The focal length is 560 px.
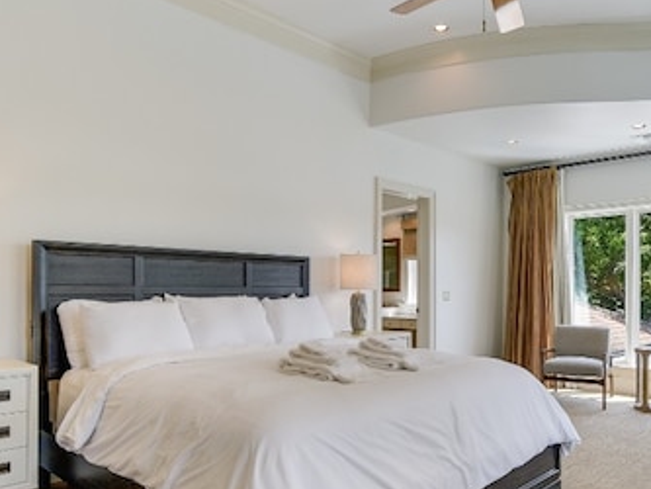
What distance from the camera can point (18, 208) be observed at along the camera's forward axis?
3.46 meters

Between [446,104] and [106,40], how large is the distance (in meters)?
2.69

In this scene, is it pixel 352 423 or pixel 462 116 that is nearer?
pixel 352 423

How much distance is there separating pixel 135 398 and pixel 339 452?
1090 mm

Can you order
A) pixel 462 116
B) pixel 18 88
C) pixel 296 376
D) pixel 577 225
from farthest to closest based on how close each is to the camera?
pixel 577 225
pixel 462 116
pixel 18 88
pixel 296 376

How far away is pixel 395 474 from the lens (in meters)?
2.06

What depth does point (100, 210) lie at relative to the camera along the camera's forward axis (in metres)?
3.77

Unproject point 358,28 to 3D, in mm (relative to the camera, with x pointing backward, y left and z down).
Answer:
(-4746, -295, -1747)

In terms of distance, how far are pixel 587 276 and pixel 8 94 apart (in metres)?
6.05

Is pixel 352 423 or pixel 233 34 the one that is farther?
pixel 233 34

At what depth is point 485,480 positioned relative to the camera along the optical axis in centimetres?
244

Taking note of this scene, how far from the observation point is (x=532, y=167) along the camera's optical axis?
6860 mm

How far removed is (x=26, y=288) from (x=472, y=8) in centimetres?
359

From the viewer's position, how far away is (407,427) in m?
2.17

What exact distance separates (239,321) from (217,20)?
225cm

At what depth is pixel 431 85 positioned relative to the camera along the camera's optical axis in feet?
16.6

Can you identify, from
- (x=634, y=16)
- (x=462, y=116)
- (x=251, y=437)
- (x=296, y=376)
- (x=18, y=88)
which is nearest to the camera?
(x=251, y=437)

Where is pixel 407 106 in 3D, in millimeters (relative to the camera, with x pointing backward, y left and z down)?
(-5180, -767, -1235)

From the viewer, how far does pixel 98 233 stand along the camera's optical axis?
147 inches

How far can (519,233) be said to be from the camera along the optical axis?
6823 millimetres

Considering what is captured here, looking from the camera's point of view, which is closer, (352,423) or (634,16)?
(352,423)

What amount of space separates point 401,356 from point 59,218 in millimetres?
2256

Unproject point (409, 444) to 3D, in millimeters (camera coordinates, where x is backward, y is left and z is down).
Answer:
(-2156, -338, 795)
